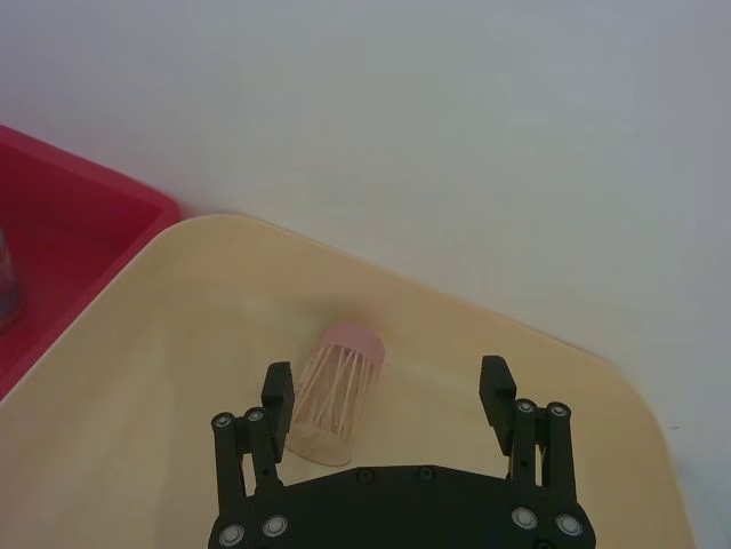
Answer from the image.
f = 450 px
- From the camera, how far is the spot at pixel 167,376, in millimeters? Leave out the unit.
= 283
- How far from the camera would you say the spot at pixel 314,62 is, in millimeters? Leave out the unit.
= 224
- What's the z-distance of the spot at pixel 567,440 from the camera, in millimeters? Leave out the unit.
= 135
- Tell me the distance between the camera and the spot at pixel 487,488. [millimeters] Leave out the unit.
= 105
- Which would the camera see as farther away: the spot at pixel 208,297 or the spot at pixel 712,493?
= spot at pixel 712,493
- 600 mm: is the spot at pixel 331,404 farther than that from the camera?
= No.
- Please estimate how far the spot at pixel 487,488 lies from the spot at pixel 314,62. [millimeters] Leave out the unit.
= 204
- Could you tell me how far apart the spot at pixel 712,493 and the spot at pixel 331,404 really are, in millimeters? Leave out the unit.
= 345
